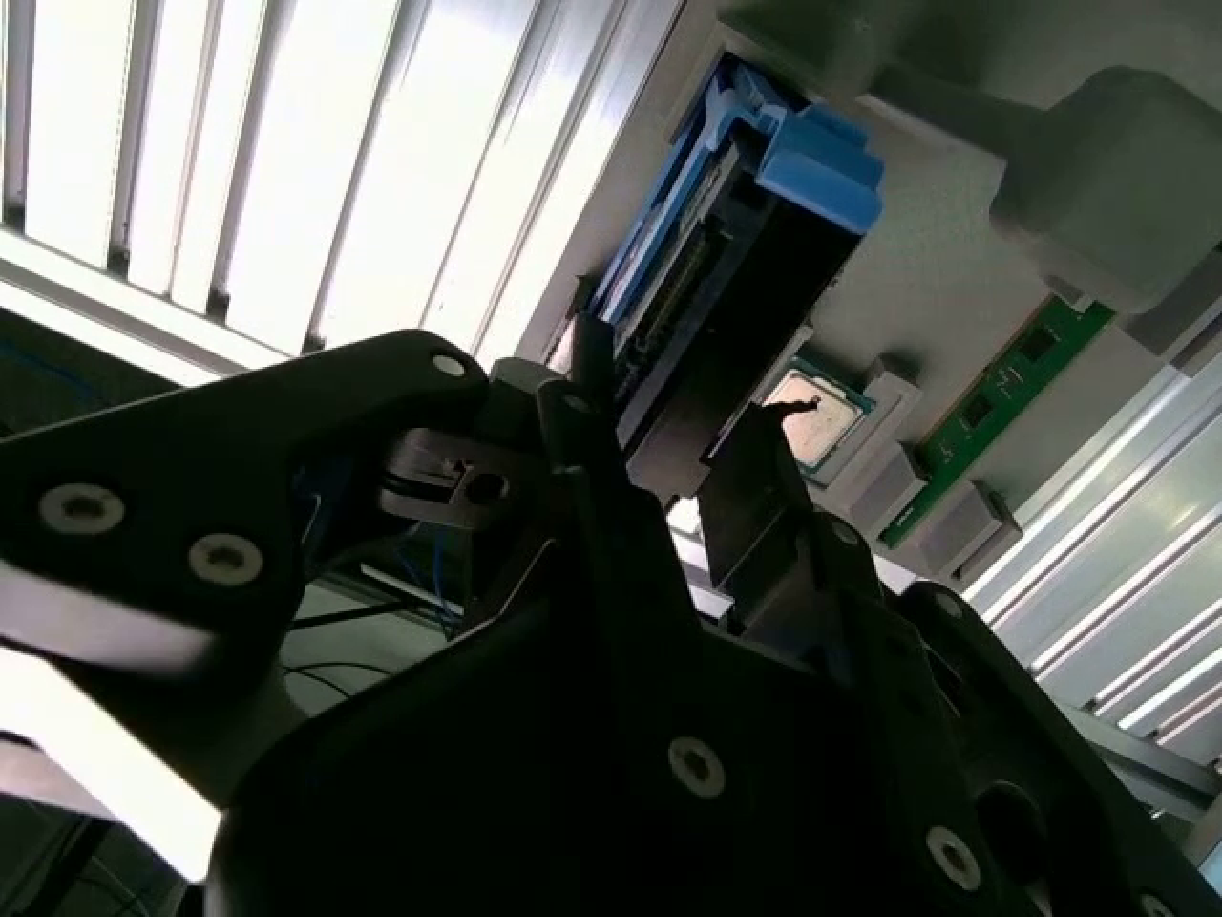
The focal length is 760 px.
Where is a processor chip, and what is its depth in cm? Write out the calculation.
Pixel: (812, 430)
Opposite edges: (776, 388), (839, 441)
Apparent span = sqrt((839 - 776)**2 + (441 - 388)**2) = 82 px
Real span ~ 3.2 cm
Distance = focal length * real span / apparent span = 760 * 3.2 / 82 = 29.7 cm
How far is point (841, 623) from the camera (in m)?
0.097
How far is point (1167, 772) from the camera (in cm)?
38.0
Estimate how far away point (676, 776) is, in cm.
6.3
